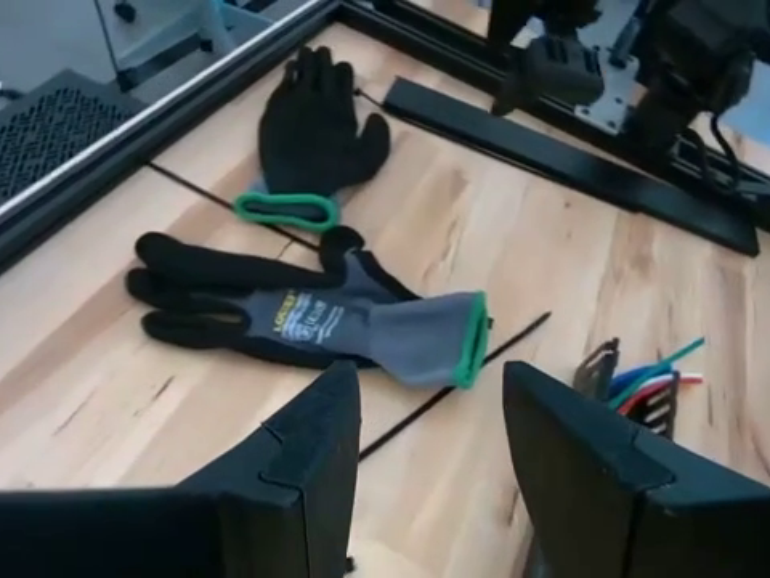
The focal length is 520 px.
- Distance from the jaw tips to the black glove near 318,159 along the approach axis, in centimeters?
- 34.3 centimeters
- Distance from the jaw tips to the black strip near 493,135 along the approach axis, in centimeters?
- 43.9 centimeters
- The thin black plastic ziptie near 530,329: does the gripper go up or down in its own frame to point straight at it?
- down
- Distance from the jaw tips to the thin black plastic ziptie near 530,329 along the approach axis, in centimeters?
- 26.6 centimeters
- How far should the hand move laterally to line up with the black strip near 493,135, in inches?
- right by 3.6 inches
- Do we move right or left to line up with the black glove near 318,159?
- left
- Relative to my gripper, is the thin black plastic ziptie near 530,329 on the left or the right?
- right
